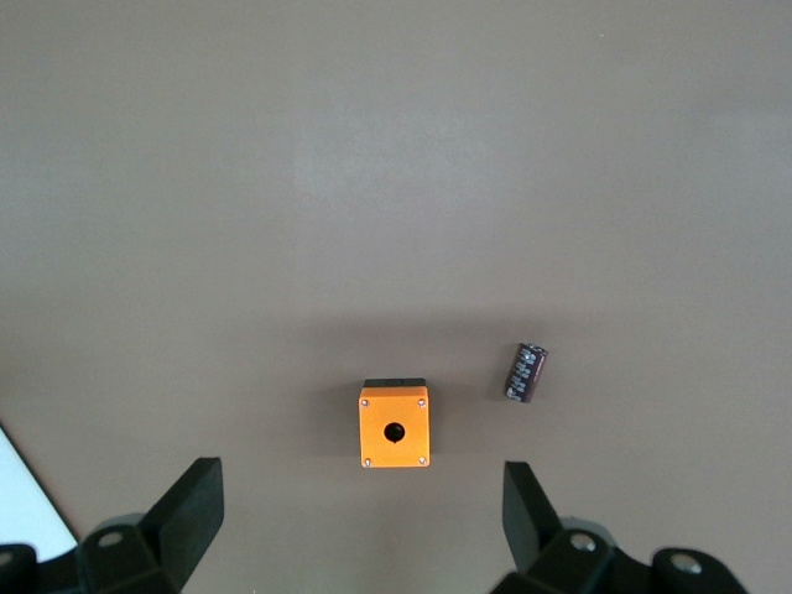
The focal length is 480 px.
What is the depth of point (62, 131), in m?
0.52
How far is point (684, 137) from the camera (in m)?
0.51
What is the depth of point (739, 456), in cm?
56.6
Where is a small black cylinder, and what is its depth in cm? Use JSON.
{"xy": [527, 370], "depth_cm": 53.0}
